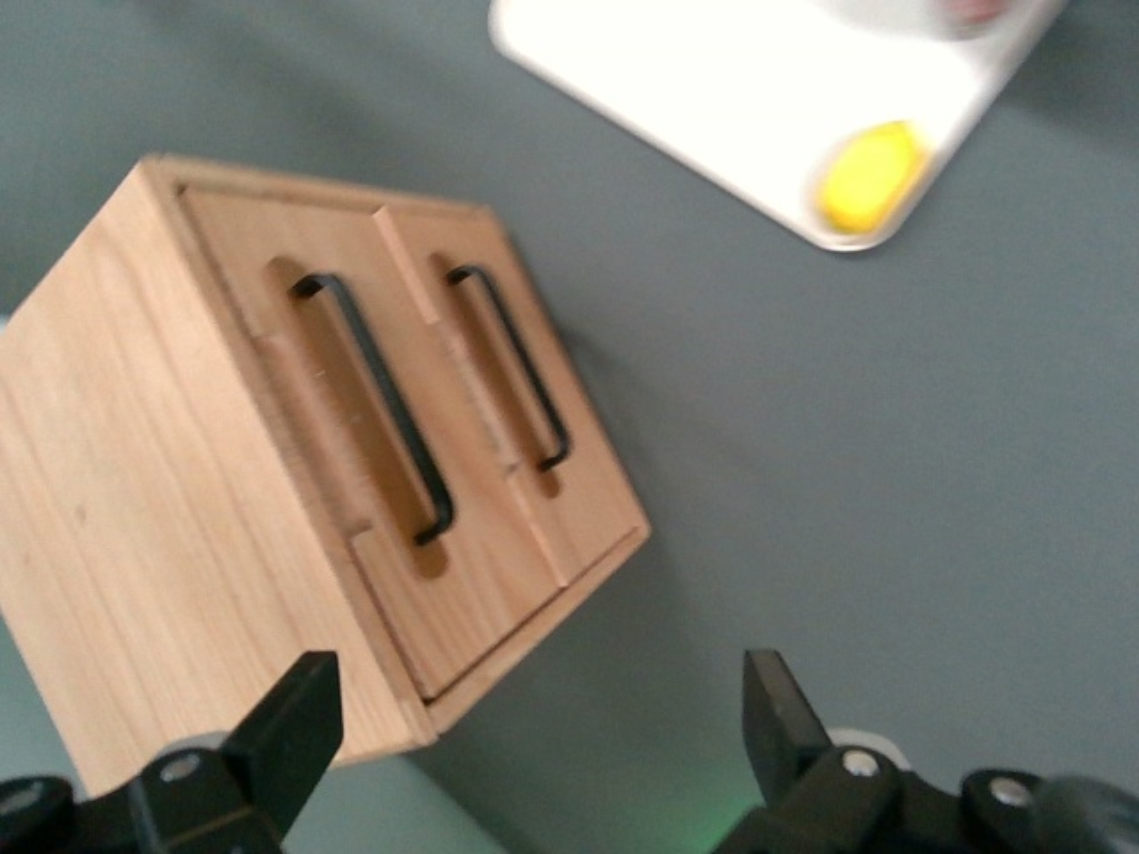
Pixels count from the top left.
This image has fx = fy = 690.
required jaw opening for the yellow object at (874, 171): 0.05 m
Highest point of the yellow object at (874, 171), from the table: 0.04 m
